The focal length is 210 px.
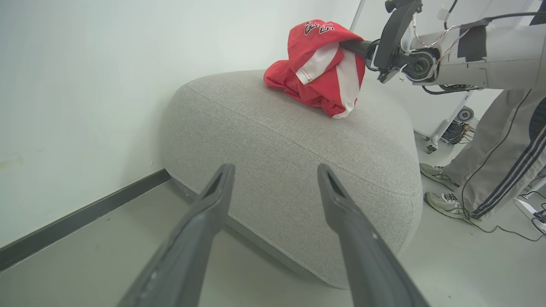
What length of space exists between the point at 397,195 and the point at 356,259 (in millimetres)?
288

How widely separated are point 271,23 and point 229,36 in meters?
0.19

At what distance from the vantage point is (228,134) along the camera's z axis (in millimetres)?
386

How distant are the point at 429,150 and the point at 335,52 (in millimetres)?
1592

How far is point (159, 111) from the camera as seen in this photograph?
483mm

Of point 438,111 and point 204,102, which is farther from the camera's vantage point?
point 438,111

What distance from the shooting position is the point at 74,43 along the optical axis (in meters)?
0.29

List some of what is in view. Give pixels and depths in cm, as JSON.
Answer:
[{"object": "grey seat", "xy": [290, 141], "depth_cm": 35.9}, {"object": "black baseboard", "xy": [85, 213], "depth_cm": 43.8}, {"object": "red jersey", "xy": [324, 64], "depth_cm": 35.2}]

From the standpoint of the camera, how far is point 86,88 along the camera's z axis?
1.099 feet

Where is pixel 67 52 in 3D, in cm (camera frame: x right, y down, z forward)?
(-30.7, -16.6, 28.8)

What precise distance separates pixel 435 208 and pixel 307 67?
938mm

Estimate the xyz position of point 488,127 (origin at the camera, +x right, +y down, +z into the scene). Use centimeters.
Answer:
(96.5, -16.3, 88.7)

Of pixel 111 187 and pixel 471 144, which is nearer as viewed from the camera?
pixel 111 187

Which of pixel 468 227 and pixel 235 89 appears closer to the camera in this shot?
pixel 235 89

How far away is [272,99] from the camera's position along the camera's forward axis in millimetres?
421

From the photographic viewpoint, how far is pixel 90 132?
0.38 meters

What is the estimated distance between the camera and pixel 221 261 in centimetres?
48.1

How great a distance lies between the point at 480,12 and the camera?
1.09 meters
